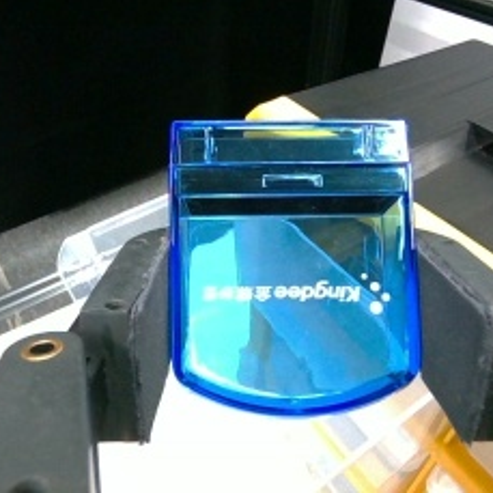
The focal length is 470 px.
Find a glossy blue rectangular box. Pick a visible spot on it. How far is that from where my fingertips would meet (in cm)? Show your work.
Where the fingertips would meet: pixel (285, 270), depth ≈ 11.2 cm
Glossy blue rectangular box: pixel (296, 319), depth ≈ 9.7 cm
Forward = object depth - fingertip depth = 9.7 - 11.2 = -1.5 cm
Right of the fingertips ≈ 0.1 cm
Down from the fingertips ≈ 0.9 cm
Straight-line distance = √(forward² + right² + down²) = √((-1.5)² + 0.1² + 0.9²) = 1.8 cm
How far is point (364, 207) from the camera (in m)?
0.104
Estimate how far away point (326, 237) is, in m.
0.103
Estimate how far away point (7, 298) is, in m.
1.360
